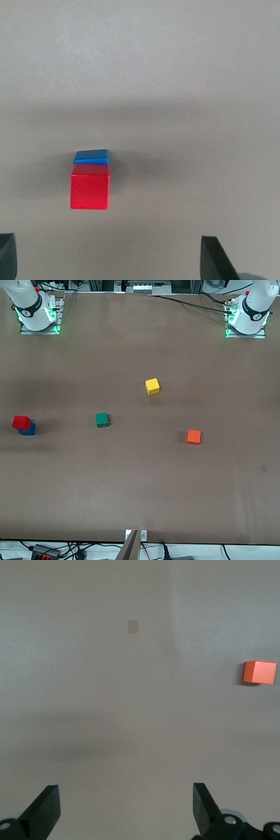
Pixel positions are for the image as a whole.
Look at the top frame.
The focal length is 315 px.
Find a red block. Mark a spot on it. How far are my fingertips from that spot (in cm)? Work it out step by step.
Where the fingertips would meet: at (111, 242), depth ≈ 16.4 cm
Red block: at (89, 187), depth ≈ 40.3 cm
Ahead = object depth − fingertip depth = 40.3 − 16.4 = 23.9 cm
Right of the fingertips ≈ -4.3 cm
Down from the fingertips ≈ 1.6 cm
Total distance = √(ahead² + right² + down²) = √(23.9² + (-4.3)² + 1.6²) = 24.3 cm
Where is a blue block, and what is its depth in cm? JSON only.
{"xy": [91, 156], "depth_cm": 46.2}
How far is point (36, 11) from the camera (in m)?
0.450
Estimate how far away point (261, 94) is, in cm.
50.0
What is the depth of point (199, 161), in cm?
51.1
